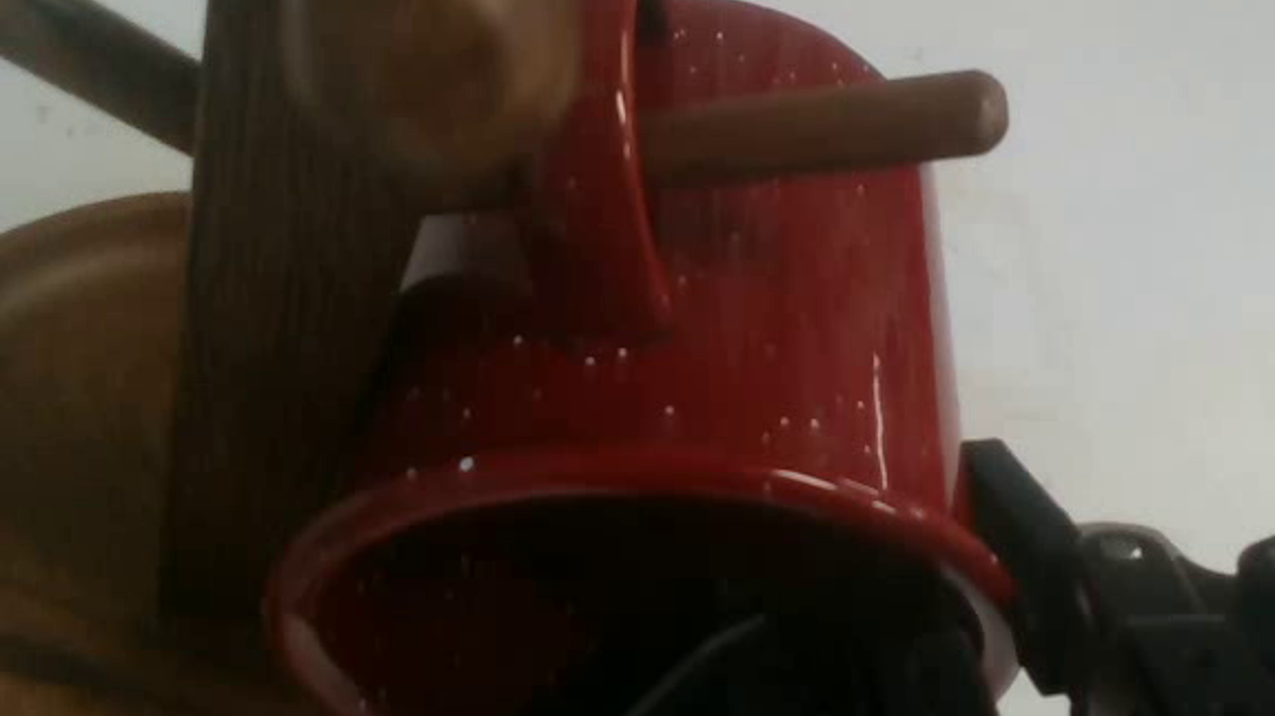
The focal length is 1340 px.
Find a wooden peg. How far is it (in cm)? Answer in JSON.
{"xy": [832, 129], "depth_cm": 13.8}
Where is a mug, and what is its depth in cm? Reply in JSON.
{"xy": [752, 340], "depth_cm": 14.1}
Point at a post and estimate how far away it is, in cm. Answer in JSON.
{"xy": [278, 340], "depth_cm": 15.9}
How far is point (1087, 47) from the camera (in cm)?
42.3
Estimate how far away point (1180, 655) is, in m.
0.110
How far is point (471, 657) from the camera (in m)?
0.190
